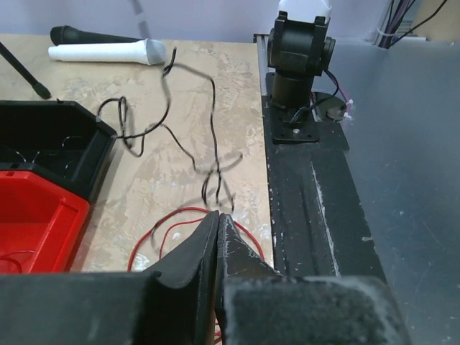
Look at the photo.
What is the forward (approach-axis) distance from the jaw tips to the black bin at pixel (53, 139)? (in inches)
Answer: 8 in
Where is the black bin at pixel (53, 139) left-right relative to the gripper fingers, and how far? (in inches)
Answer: left 9 in
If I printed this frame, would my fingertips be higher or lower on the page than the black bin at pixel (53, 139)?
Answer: lower
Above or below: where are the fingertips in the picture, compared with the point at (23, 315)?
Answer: above
